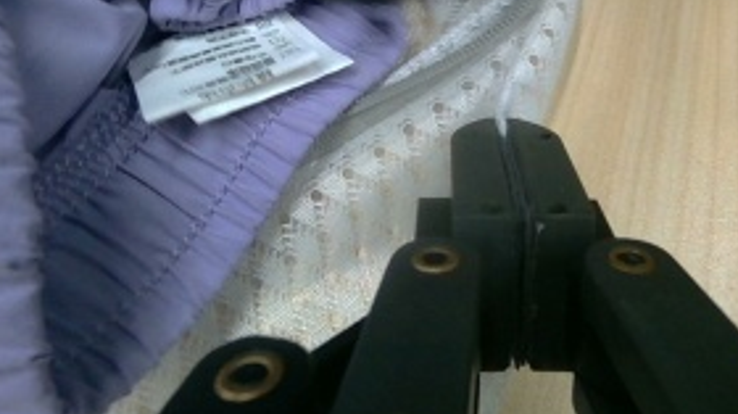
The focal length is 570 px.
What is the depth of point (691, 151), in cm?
12.4
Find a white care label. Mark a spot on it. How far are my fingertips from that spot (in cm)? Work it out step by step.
Where the fingertips would meet: pixel (494, 170), depth ~ 11.4 cm
White care label: pixel (235, 64), depth ~ 9.9 cm
Forward = object depth - fingertip depth = 9.9 - 11.4 = -1.5 cm
Right of the fingertips ~ -4.6 cm
Down from the fingertips ~ -1.9 cm
Total distance = sqrt(forward**2 + right**2 + down**2) = sqrt((-1.5)**2 + (-4.6)**2 + (-1.9)**2) = 5.2 cm
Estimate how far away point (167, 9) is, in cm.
10.3
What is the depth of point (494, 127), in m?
0.094
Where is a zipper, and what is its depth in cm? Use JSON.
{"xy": [470, 48], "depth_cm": 10.7}
